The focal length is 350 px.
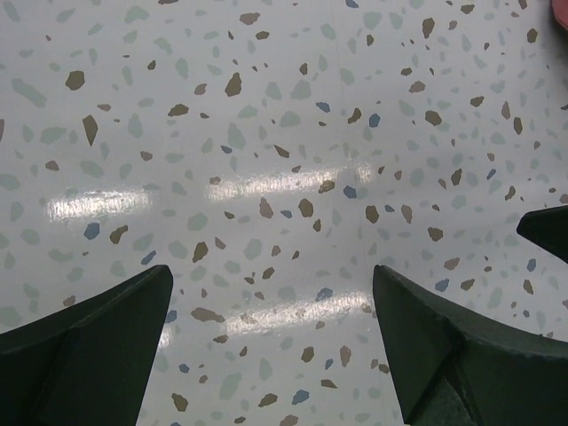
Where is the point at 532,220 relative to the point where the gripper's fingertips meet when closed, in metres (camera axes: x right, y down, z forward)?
(0.148, -0.022, 0.048)

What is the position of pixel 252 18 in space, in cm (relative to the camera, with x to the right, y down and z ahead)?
(-3.7, -19.6, 34.1)

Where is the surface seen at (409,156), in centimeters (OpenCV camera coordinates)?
(12.9, -6.4, 37.3)

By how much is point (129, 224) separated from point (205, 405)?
0.598 feet

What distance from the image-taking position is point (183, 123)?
0.32m

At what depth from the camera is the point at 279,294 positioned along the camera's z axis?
33.9cm

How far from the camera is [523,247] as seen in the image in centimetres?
40.0

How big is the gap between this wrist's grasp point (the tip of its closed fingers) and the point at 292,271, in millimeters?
196

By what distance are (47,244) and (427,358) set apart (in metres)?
0.32

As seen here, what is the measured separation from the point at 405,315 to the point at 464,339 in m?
0.04

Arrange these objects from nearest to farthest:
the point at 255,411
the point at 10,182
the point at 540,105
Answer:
1. the point at 10,182
2. the point at 255,411
3. the point at 540,105

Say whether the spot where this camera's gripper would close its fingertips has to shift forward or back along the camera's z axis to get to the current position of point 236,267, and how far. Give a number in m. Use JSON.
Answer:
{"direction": "forward", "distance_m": 0.183}

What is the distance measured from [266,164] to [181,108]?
9.5 centimetres

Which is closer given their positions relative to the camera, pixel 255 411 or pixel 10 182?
pixel 10 182

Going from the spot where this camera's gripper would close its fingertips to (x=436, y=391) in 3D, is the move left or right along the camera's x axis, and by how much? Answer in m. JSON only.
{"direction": "right", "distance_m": 0.045}

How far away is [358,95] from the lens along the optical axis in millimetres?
362

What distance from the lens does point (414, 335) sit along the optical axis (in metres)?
0.10

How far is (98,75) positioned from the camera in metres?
0.31

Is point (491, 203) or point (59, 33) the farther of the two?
point (491, 203)

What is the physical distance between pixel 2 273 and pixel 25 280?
0.02m

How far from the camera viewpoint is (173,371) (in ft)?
1.04

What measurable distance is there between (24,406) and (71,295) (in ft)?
0.90

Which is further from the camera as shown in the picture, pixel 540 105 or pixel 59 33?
pixel 540 105

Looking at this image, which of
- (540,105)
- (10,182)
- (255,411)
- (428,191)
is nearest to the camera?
(10,182)

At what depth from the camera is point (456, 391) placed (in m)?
0.08

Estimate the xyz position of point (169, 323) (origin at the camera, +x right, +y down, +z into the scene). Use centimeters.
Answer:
(-11.0, 9.9, 31.6)

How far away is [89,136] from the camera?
30.7 centimetres
